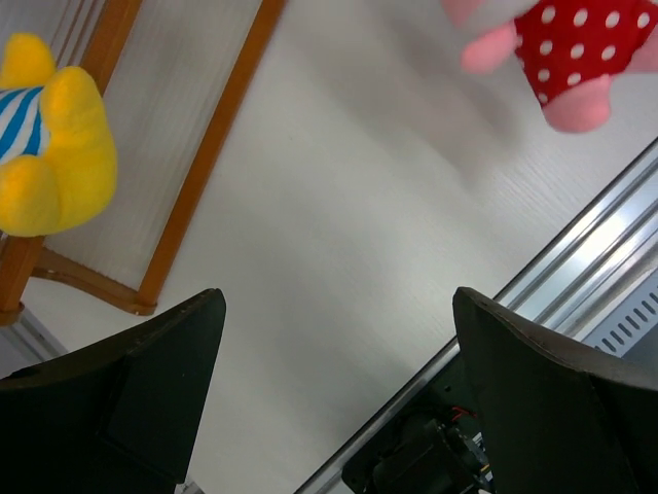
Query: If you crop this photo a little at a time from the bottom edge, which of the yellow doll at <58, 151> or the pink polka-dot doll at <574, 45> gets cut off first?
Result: The yellow doll.
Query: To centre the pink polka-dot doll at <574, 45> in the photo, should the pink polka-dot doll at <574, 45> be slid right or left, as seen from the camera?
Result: Left.
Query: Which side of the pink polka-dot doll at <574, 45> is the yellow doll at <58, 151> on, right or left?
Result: Left.
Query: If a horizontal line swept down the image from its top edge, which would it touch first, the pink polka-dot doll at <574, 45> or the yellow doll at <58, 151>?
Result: The pink polka-dot doll.
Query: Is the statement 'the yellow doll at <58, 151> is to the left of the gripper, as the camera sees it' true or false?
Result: True.
